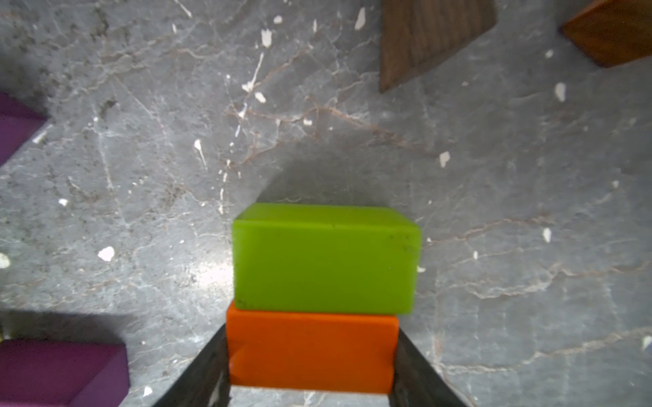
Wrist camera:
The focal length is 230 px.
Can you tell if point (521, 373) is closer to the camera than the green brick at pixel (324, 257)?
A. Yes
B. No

B

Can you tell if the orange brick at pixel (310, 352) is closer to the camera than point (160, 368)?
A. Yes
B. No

A

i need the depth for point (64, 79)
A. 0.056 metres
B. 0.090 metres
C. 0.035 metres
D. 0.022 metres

B

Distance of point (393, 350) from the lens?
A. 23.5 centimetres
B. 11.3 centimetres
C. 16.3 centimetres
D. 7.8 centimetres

D

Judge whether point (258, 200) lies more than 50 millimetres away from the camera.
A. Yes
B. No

A

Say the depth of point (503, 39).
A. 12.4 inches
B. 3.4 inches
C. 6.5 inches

B

